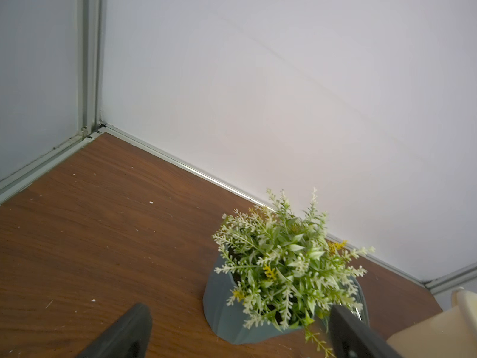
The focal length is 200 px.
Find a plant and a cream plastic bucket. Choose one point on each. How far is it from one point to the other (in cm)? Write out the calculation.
Plant: pixel (291, 272), depth: about 19.8 cm
Cream plastic bucket: pixel (472, 331), depth: about 24.9 cm
Offset in the image plane: about 25.8 cm
Depth offset = 24.9 - 19.8 = 5.1 cm
Total distance = sqrt(offset in the image plane^2 + depth offset^2) = sqrt(25.8^2 + 5.1^2) = 26.3 cm
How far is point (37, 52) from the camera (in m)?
0.295
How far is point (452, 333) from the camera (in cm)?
27.1
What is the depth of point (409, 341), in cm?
31.9
